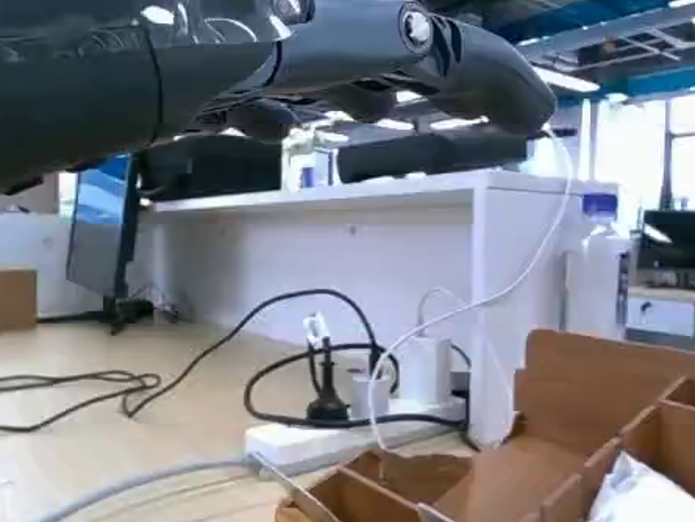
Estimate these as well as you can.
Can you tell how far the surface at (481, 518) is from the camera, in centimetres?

32 centimeters.

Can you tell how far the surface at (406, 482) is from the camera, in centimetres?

33 centimeters.

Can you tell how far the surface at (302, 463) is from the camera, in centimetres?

56 centimeters.

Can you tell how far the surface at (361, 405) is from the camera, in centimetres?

62 centimeters.

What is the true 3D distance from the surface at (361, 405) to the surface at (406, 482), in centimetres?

29 centimeters.

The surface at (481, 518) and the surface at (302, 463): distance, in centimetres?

27 centimeters.

